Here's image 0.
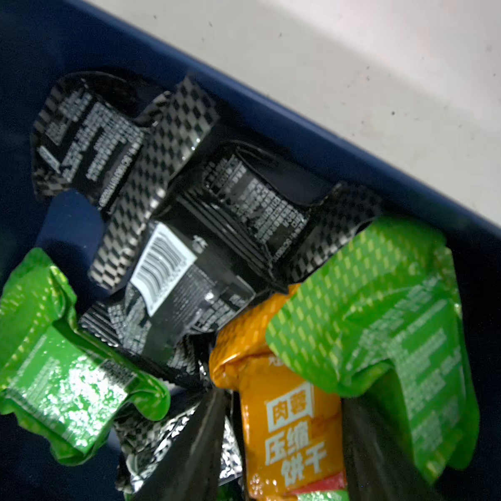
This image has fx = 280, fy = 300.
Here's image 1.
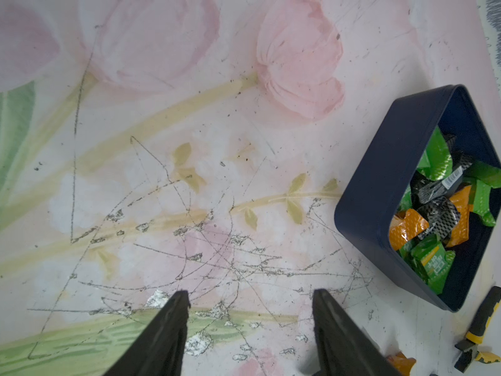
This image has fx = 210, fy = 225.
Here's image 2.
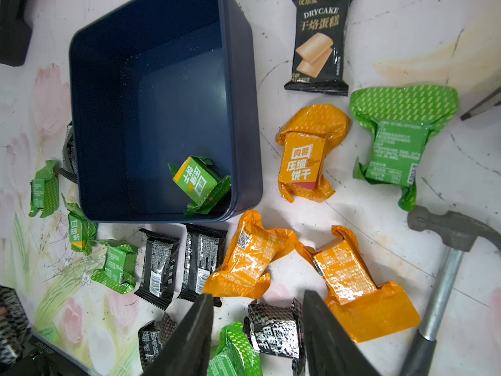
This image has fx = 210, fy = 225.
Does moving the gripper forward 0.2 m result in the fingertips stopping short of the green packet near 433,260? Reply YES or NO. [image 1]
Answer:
NO
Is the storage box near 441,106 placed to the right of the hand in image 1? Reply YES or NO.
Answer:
YES
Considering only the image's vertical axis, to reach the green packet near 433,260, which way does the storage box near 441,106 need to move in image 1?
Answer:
down
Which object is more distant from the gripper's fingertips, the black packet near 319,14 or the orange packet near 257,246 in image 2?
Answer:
the black packet
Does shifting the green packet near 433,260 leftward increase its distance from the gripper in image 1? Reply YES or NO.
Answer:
NO
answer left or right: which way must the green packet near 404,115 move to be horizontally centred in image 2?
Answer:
left
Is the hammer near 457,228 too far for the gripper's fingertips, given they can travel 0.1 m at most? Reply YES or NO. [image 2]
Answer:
YES
